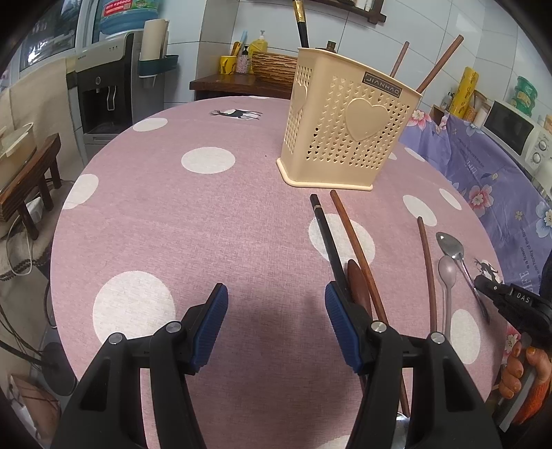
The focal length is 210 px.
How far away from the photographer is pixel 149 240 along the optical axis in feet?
0.514

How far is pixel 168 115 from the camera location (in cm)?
34.5

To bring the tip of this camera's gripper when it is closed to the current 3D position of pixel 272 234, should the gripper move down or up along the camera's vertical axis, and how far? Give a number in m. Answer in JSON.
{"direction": "up", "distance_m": 0.032}

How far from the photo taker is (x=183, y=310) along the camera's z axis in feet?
0.417

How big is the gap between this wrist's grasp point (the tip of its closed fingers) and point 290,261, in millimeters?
44

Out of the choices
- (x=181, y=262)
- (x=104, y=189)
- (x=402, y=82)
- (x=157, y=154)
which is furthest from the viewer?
(x=402, y=82)

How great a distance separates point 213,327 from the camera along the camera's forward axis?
0.090 m

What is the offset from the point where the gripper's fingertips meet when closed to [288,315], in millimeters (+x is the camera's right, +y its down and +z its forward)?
(9, 24, 10)

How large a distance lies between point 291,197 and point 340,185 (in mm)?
73

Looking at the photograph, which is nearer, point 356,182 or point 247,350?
point 247,350

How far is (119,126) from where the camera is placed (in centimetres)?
58.2

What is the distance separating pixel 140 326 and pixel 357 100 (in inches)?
10.31

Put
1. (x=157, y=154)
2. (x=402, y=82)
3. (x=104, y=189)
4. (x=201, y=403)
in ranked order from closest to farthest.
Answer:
(x=201, y=403) → (x=104, y=189) → (x=157, y=154) → (x=402, y=82)

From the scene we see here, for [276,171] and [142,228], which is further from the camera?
[276,171]

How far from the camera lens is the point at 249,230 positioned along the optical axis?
186 millimetres

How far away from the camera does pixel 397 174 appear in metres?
0.342

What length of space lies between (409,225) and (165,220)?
287mm

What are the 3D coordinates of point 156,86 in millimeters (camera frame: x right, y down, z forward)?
(-510, -617, 635)

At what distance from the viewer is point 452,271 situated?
0.202 metres

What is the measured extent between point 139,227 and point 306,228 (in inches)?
6.15

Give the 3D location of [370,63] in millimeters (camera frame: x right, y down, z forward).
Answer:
(527, -943, 815)

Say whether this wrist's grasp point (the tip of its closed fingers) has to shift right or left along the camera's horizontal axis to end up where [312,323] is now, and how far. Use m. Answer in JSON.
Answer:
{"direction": "right", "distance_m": 0.025}

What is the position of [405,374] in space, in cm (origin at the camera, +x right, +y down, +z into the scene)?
(10.2, 11.3, 11.5)

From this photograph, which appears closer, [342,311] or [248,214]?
[342,311]

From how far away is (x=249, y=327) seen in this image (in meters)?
0.130

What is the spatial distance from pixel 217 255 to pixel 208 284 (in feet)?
0.085

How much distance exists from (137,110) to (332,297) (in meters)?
0.901
